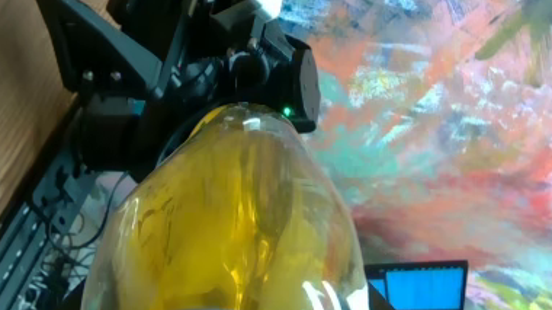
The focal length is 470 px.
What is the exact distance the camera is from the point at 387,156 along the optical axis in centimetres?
131.5

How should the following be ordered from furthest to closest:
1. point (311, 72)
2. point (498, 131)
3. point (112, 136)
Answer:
point (498, 131), point (112, 136), point (311, 72)

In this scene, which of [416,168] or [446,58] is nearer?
[446,58]

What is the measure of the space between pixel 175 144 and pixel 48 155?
154mm

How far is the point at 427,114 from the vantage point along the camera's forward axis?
1.166 metres

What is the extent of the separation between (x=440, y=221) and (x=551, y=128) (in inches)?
18.30

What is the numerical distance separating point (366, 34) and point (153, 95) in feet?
2.663

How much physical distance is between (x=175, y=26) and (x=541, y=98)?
100.7cm

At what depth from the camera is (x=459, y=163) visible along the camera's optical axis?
1290mm

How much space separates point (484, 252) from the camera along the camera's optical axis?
1590mm

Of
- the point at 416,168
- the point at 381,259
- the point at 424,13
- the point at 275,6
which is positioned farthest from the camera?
the point at 381,259

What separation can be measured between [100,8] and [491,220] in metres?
1.280

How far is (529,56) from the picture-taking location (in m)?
0.995

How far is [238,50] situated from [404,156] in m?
1.060

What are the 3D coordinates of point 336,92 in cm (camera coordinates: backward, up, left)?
(-116.1, 15.3, -14.2)

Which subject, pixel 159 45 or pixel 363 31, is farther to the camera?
pixel 363 31

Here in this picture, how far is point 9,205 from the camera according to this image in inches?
16.96

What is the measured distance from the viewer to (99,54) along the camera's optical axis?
0.265 m

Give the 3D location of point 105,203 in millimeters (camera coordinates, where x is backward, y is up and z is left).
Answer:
(-546, -57, 203)

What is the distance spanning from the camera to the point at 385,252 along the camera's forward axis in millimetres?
1705

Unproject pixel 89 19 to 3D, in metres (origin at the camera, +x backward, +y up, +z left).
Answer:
(-0.243, 0.074, 0.102)

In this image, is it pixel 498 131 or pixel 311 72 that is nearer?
pixel 311 72

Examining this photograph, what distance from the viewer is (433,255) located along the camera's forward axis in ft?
5.459
